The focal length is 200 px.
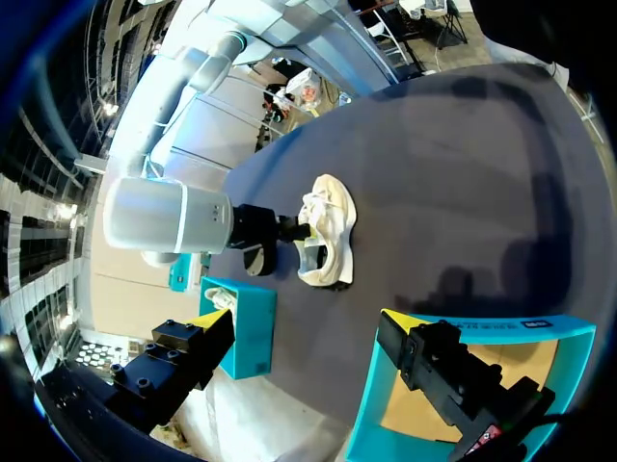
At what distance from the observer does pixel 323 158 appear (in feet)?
2.005

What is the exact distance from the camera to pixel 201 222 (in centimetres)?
24.2

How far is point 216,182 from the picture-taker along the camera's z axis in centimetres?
224.4

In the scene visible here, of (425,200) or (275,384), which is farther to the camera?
(275,384)

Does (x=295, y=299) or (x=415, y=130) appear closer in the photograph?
(x=415, y=130)

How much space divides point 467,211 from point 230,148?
261.5cm

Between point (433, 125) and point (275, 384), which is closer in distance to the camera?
point (433, 125)

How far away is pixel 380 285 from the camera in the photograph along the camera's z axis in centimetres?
40.7

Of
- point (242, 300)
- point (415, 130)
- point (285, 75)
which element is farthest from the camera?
point (285, 75)

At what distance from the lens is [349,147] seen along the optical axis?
54.4cm

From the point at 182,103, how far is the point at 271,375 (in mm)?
2130

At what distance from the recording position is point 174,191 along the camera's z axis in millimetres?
221

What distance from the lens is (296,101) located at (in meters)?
2.125

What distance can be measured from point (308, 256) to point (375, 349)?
0.271 meters

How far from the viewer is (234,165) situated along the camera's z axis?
2378 mm

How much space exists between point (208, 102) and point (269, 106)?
34.03 inches

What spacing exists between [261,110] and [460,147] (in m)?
2.998

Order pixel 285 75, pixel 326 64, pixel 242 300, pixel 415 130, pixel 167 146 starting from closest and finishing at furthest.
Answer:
pixel 415 130 < pixel 242 300 < pixel 326 64 < pixel 167 146 < pixel 285 75

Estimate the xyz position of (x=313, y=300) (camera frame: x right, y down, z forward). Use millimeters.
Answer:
(19, 173, 523)

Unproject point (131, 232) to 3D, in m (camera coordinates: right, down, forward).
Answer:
(-0.211, -0.004, 0.179)

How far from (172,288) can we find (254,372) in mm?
1428

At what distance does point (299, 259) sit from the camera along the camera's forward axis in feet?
1.946

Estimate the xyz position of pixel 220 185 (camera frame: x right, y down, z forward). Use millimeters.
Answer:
(-1056, -621, 2287)
